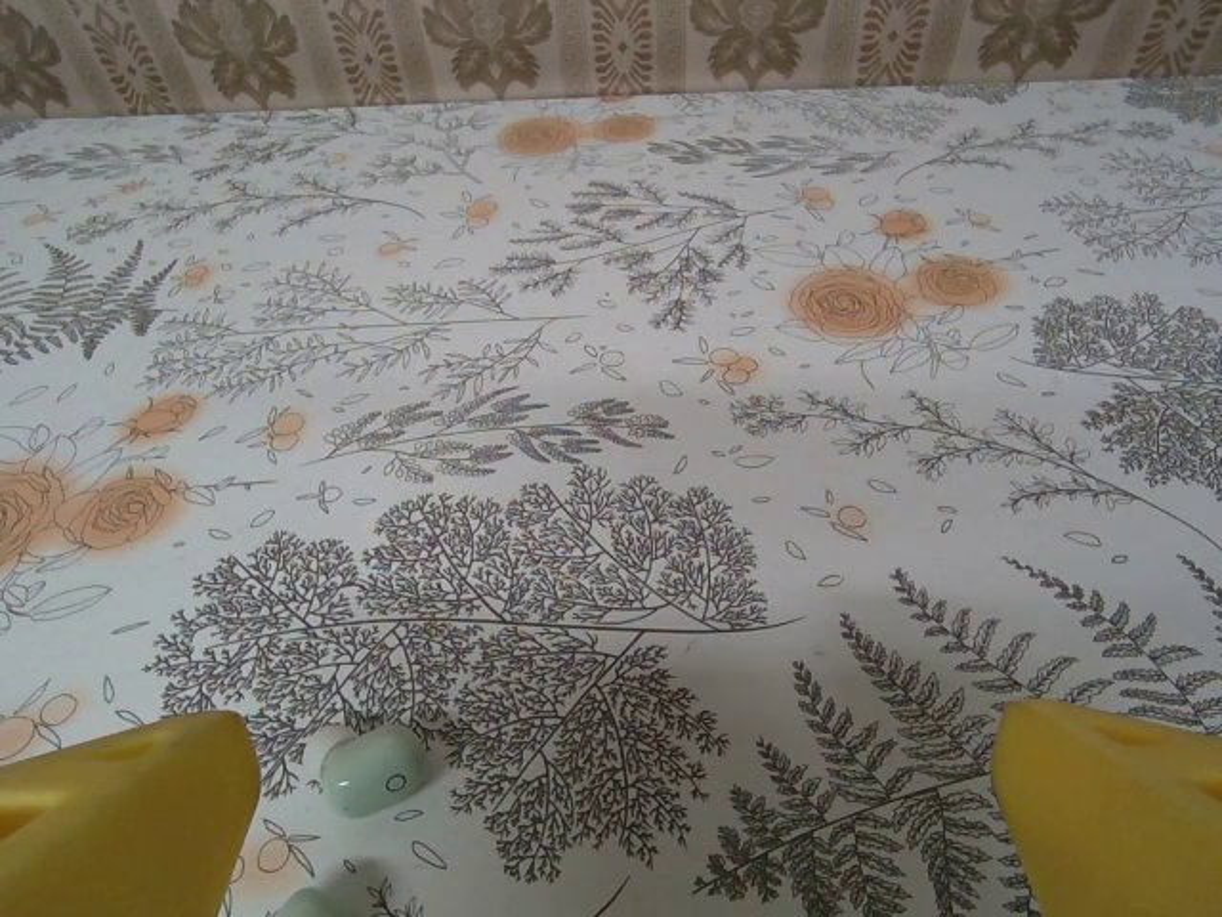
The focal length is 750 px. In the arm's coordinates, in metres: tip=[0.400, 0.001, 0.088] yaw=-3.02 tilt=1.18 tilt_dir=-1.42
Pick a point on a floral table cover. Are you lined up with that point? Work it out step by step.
Floral table cover: at (676, 453)
Spot straight below the gripper: (647, 888)
Gap right in the image ~ 0.013 m
Gap up in the image ~ 0.113 m
Image right, in the arm's axes = (cos(yaw), sin(yaw)) = (cos(-3.02), sin(-3.02)) = (-0.993, -0.121)
Image up, in the arm's axes = (-sin(yaw), cos(yaw)) = (0.121, -0.993)
Move = gap right * image right + gap up * image up = 0.013 * (-0.993, -0.121) + 0.113 * (0.121, -0.993) = (0.001, -0.114) m
Target = tip + move = (0.400, 0.001) + (0.001, -0.114) = (0.401, -0.113) m
Distance to move = sqrt(0.001**2 + (-0.114)**2) = 0.114 m
Lined up (within 0.02 m)? 0.114 >= 0.02, so no
